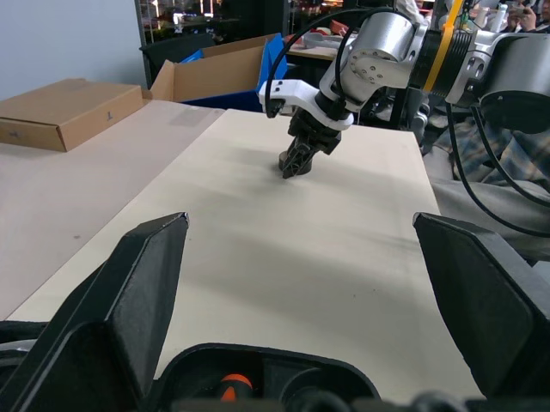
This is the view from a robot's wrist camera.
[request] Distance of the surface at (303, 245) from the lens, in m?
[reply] Its depth is about 0.367 m.
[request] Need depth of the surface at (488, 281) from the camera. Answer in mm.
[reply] 69 mm.
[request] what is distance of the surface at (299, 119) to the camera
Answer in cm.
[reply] 42.8 cm, roughly.
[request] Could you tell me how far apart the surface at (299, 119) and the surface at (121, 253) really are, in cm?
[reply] approx 38.4 cm
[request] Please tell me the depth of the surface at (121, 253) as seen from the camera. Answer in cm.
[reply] Roughly 7.0 cm from the viewpoint.
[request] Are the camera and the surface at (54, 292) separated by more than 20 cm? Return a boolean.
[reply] True
